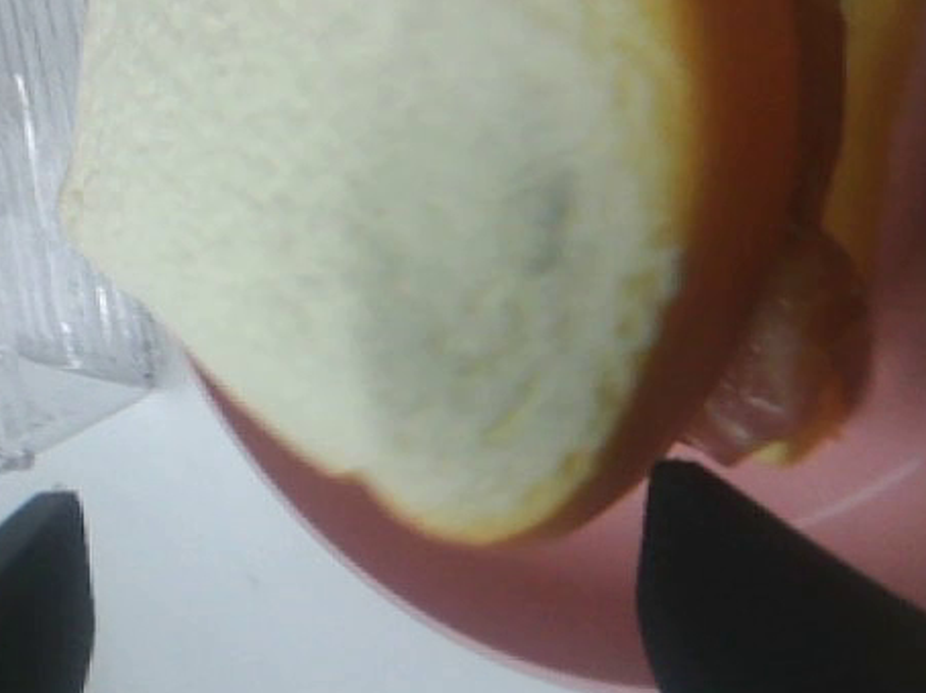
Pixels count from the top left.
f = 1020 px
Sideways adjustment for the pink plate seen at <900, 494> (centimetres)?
7.9 to the right
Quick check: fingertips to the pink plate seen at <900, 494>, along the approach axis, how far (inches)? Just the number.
0.9
